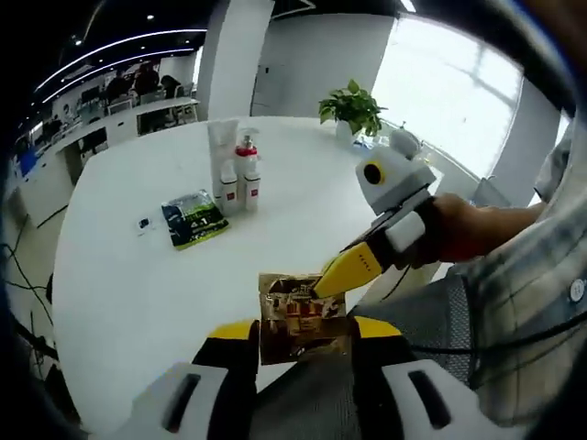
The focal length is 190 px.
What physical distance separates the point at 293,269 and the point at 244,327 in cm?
22.9

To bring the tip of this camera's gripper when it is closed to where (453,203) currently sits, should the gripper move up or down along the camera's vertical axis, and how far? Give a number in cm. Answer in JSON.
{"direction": "up", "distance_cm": 7.6}

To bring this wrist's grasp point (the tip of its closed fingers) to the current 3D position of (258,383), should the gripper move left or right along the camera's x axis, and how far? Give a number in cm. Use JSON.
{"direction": "left", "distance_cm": 5.2}

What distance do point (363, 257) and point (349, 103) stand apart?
103.1 centimetres

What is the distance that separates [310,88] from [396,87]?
127.7 cm

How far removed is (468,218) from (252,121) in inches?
46.32

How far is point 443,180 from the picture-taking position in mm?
1784

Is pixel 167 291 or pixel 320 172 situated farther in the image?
pixel 320 172

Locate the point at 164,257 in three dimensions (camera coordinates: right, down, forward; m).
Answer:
(-0.236, 0.043, 0.269)

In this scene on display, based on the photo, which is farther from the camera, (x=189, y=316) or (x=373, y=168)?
(x=189, y=316)

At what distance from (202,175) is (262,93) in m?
3.329

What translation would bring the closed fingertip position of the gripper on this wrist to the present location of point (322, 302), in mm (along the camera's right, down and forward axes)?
(16, -2, 2)

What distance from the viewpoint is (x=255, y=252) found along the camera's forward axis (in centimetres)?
32.8

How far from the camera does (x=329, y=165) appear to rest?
0.694 metres

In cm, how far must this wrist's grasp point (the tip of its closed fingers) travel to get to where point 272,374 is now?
14.8

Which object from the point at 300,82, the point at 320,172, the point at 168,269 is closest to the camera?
the point at 168,269

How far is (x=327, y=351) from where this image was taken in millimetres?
113

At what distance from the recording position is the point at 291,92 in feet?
8.205

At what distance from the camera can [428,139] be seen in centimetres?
171.5

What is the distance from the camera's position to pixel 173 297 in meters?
0.228

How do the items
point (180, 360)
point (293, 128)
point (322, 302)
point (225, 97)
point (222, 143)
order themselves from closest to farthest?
point (322, 302)
point (180, 360)
point (222, 143)
point (293, 128)
point (225, 97)

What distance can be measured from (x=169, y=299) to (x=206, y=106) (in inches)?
108.97

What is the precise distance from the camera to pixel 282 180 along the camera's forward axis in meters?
0.529

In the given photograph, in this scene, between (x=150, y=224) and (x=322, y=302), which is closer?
(x=322, y=302)

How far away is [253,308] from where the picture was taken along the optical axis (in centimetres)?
25.4

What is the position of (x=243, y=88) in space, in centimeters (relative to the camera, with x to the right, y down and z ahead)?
(-84.6, -205.6, 212.0)

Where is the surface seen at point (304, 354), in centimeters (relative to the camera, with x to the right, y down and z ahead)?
(0.1, 8.1, 11.1)
